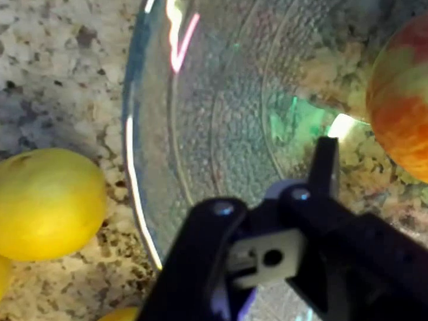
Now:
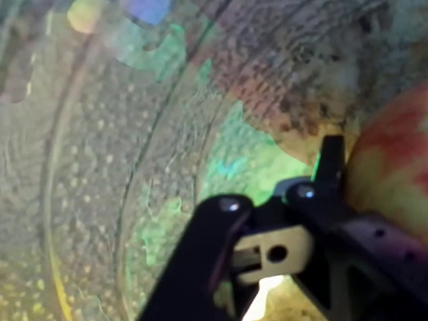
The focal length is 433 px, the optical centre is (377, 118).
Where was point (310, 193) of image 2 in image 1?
on the gripper
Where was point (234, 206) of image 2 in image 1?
on the gripper
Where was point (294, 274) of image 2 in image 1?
on the gripper
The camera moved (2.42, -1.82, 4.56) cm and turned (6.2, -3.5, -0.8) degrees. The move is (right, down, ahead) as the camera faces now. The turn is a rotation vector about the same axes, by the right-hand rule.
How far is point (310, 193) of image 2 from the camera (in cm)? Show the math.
Match in image 1: it moves with the camera, so can't triangulate
Depth by eye ≈ 11.5 cm
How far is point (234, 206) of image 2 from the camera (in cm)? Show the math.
Match in image 1: it moves with the camera, so can't triangulate
Depth by eye ≈ 10.8 cm
